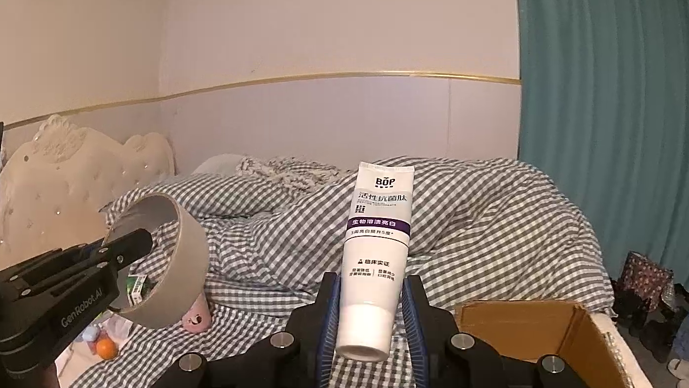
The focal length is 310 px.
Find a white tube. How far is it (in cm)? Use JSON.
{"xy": [378, 263], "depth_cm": 12.2}
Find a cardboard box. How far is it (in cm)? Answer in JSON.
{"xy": [526, 330], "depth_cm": 44.5}
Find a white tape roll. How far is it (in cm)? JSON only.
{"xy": [180, 285], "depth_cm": 13.5}
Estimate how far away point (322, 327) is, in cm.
8.7
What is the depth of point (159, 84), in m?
1.510
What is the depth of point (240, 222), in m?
0.721
